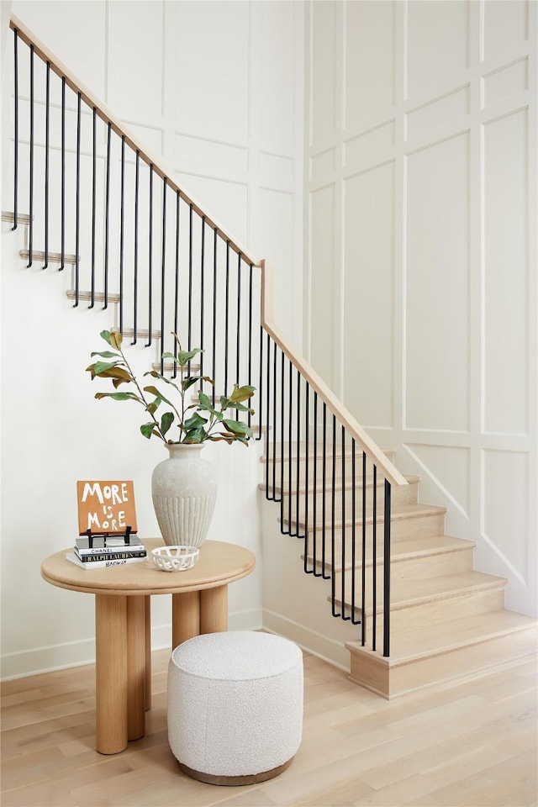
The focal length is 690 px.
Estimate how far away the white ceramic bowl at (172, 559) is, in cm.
246.7
